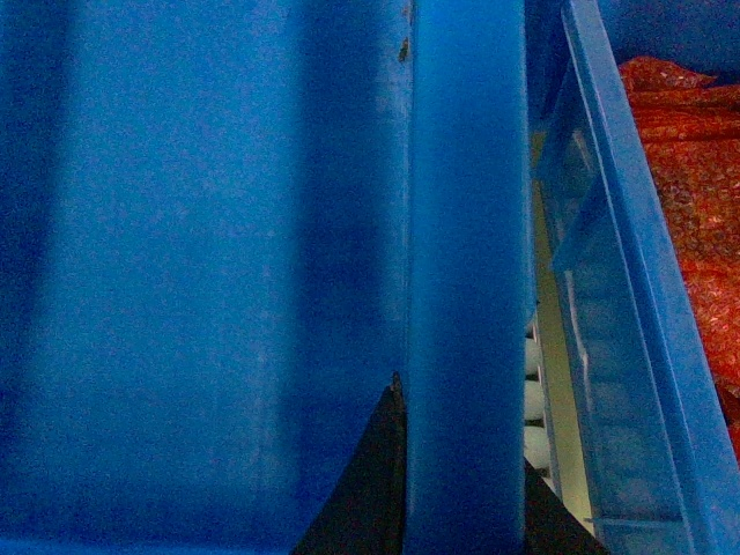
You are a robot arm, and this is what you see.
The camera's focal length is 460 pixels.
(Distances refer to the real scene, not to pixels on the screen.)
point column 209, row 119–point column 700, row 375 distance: 260 mm
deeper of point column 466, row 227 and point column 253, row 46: point column 253, row 46
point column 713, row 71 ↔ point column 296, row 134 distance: 364 mm
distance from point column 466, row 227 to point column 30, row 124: 306 mm
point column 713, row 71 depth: 384 mm
